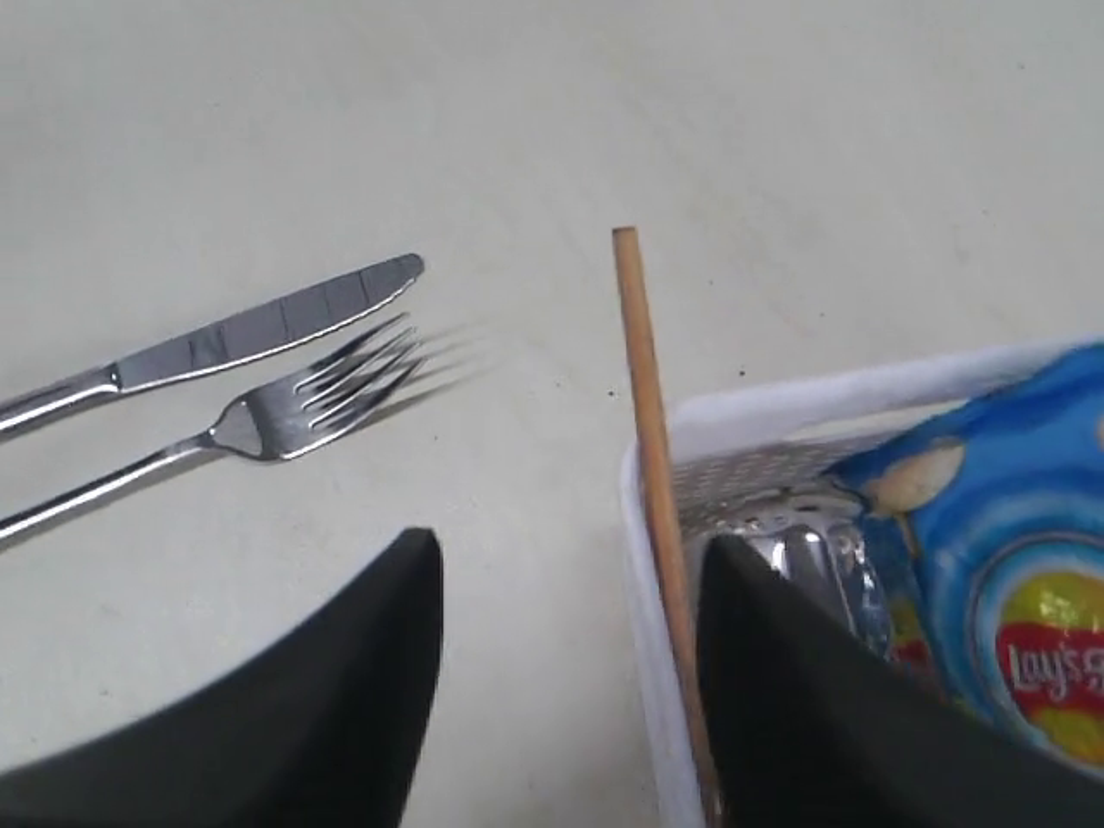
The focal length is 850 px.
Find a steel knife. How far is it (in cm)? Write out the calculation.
Pixel: (304, 314)
Edge pixels: (203, 328), (218, 370)
Size in pixels = sqrt((218 - 203)**2 + (370 - 328)**2) = 45 px
Real size ~ 1.5 cm
Depth = focal length * real size / size in pixels = 850 * 1.5 / 45 = 28.3 cm
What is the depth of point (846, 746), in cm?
6.7
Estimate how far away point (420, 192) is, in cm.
29.0
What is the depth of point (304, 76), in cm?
30.3
